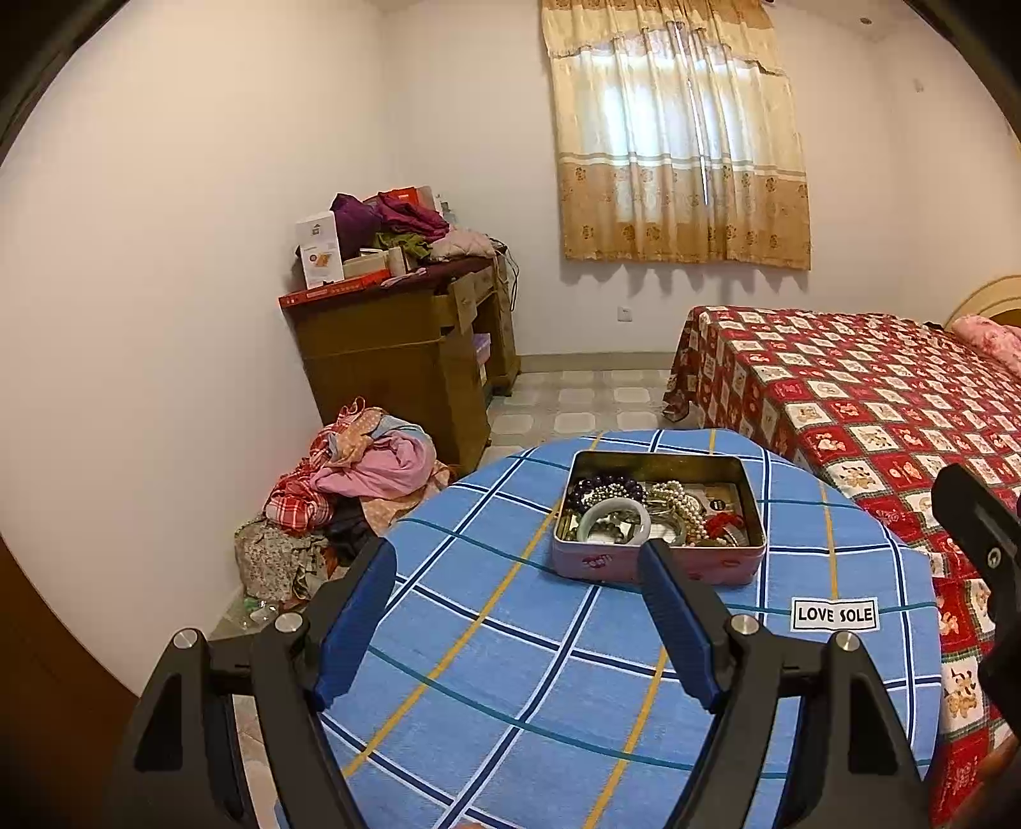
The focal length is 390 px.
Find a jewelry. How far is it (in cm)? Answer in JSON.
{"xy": [586, 493], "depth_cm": 45.1}
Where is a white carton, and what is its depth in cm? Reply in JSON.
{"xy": [317, 231], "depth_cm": 107.9}
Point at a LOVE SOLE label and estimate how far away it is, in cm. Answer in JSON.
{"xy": [810, 614], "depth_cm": 25.3}
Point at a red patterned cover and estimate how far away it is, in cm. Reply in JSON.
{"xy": [845, 378], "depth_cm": 65.2}
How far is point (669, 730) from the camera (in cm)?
20.8
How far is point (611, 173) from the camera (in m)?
1.719
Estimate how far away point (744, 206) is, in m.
1.612
